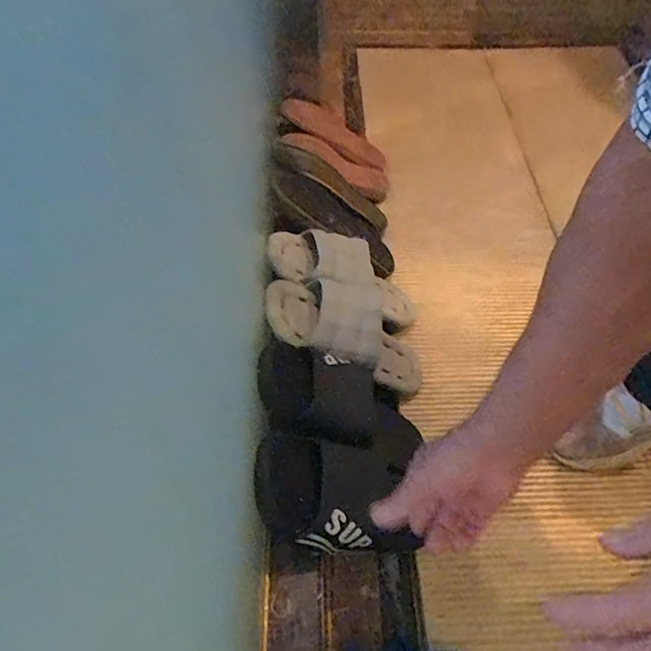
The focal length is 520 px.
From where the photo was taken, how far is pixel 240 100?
35.26 inches

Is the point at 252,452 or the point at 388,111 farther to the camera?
the point at 388,111

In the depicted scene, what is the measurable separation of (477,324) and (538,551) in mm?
345

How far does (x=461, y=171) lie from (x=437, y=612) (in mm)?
928

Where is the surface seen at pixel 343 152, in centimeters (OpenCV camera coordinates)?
(3.5, -32.9, 99.6)

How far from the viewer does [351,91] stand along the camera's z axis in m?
1.272

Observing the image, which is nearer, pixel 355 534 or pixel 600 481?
pixel 355 534

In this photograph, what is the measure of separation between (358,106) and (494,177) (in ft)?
1.226

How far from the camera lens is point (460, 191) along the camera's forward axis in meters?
1.135

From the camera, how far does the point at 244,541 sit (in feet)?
1.777

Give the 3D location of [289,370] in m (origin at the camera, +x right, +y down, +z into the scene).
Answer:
(-0.041, 0.052, 0.596)

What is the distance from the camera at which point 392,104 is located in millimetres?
1265

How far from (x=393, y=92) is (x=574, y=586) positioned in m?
1.121

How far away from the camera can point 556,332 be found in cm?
35.9

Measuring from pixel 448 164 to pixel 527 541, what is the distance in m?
0.853

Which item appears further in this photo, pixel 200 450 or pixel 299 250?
pixel 299 250

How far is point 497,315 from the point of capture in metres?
0.834

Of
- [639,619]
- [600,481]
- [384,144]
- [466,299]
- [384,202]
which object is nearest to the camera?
[639,619]

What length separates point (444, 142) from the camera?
48.78 inches

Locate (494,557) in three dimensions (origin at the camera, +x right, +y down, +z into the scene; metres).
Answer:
(0.204, 0.281, 0.622)

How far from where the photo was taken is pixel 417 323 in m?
0.838

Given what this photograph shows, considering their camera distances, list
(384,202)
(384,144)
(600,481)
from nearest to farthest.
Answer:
(600,481)
(384,202)
(384,144)

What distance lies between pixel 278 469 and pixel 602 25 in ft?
5.364
